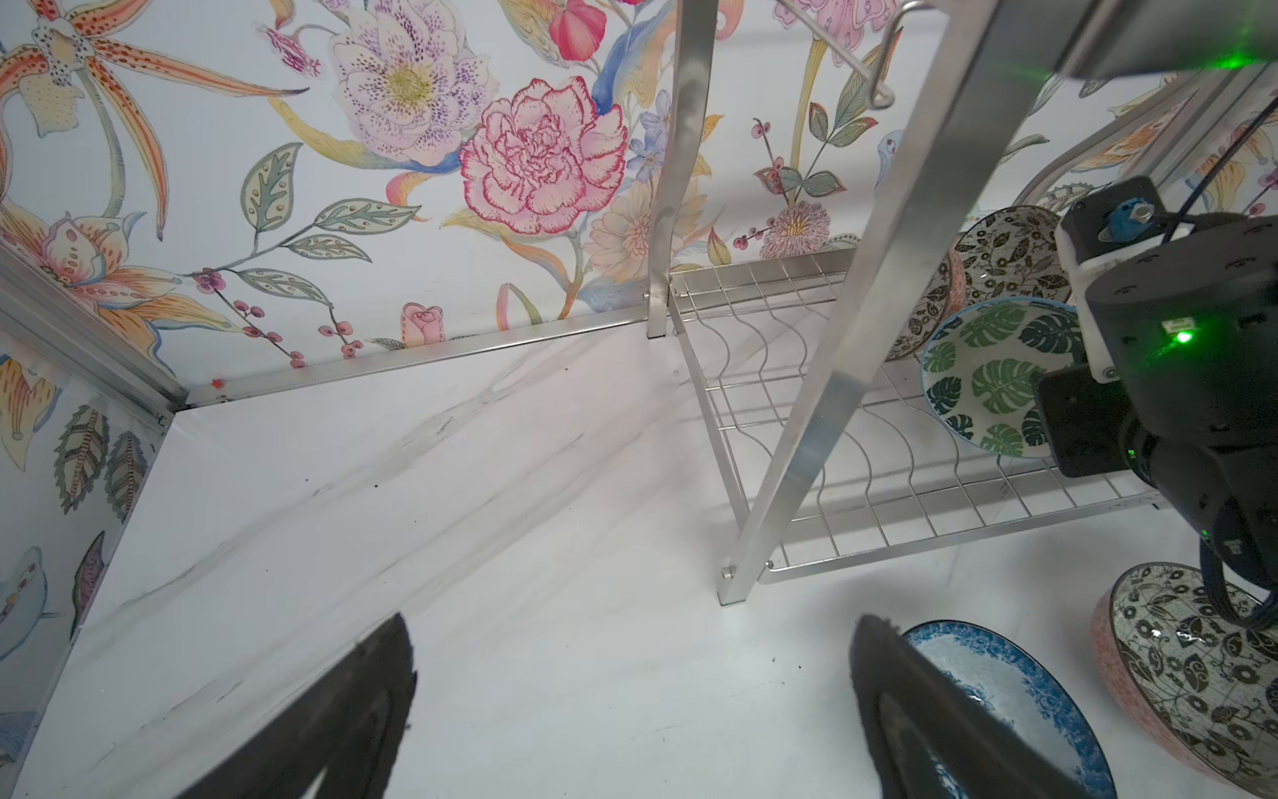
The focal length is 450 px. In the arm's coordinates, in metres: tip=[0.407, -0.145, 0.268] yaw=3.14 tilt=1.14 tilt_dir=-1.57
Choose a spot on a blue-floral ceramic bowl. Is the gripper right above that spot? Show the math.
Blue-floral ceramic bowl: pixel (1005, 680)
Where the gripper would land: (636, 733)
Gap right in the picture ≈ 0.231 m
Gap up in the picture ≈ 0.019 m
Picture right, in the arm's axes = (cos(yaw), sin(yaw)) = (cos(3.14), sin(3.14)) = (-1.000, 0.002)
Picture up, in the arm's axes = (-sin(yaw), cos(yaw)) = (-0.002, -1.000)
Move = gap right × picture right + gap up × picture up = 0.231 × (-1.000, 0.002) + 0.019 × (-0.002, -1.000) = (-0.231, -0.019) m
Goal = tip + move = (0.407, -0.145) + (-0.231, -0.019) = (0.176, -0.164) m
Length of the move = √((-0.231)² + (-0.019)²) = 0.232 m
Lined up (within 0.02 m)? 0.232 ≥ 0.02, so no
